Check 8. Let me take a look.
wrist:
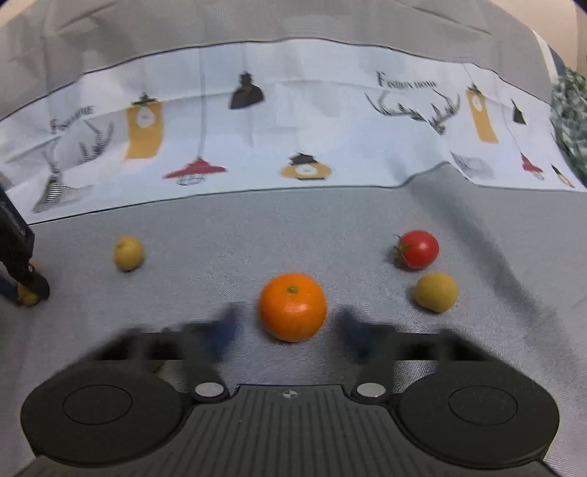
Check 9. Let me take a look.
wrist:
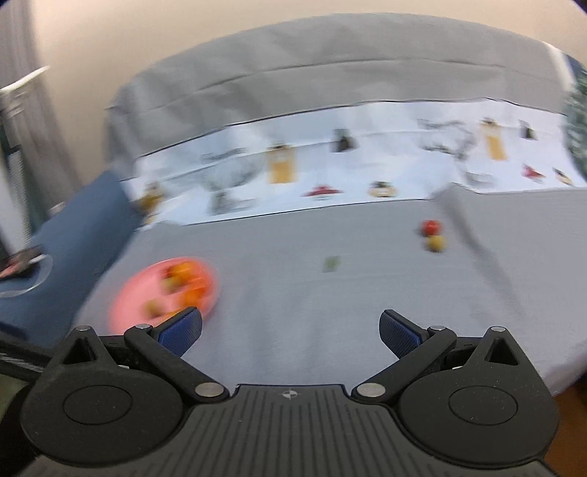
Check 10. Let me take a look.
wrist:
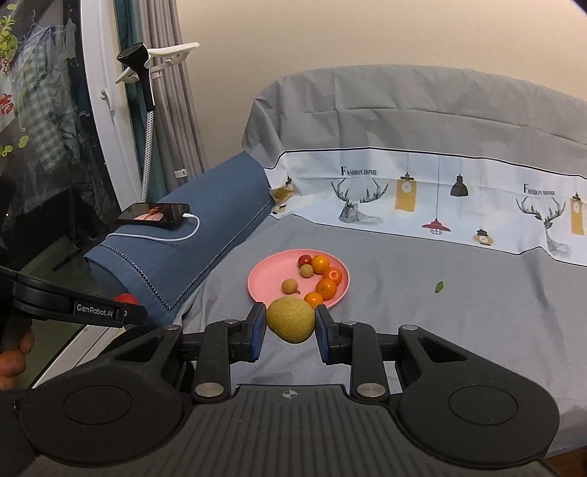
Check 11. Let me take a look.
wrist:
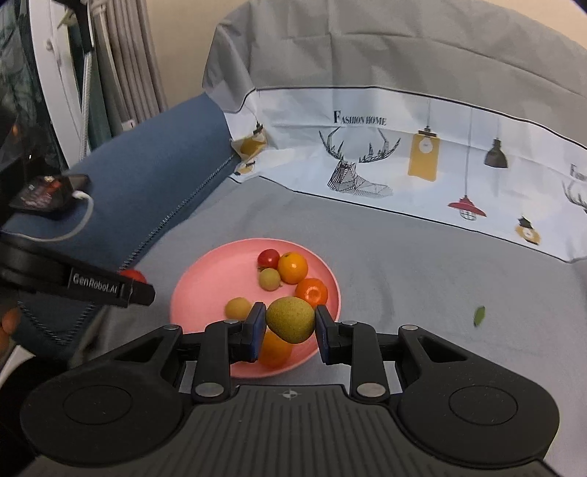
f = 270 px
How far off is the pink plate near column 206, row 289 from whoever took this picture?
Roughly 0.339 meters.

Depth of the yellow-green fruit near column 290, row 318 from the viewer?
Roughly 0.130 meters.

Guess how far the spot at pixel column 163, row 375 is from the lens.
Roughly 0.063 meters.

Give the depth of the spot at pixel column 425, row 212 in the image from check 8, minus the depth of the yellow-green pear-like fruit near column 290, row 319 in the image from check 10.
0.116 meters.

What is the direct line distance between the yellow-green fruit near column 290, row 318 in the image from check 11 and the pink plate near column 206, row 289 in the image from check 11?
Roughly 0.237 meters.

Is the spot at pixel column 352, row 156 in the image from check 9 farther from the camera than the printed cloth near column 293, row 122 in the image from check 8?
Yes.

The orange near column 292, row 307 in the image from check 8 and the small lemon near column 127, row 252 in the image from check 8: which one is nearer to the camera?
The orange.

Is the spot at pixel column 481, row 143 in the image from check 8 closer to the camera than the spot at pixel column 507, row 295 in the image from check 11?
No.

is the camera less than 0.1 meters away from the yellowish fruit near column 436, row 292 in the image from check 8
No.

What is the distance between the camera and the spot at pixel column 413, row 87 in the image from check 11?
Roughly 0.459 meters.

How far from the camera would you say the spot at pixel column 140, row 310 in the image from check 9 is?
Roughly 0.413 meters.

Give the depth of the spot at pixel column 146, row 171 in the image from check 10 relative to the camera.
Roughly 0.858 meters.

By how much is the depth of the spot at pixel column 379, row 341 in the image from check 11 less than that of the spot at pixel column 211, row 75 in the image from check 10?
0.918 meters.

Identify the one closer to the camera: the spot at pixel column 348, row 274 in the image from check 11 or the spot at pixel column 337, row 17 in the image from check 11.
The spot at pixel column 348, row 274 in the image from check 11.

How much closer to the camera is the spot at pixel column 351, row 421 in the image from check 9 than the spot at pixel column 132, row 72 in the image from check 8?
0.277 meters.

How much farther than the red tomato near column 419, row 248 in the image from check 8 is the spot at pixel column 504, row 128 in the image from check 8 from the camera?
Roughly 0.219 meters.

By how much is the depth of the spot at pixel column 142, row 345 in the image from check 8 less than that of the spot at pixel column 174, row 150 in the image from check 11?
0.349 meters.

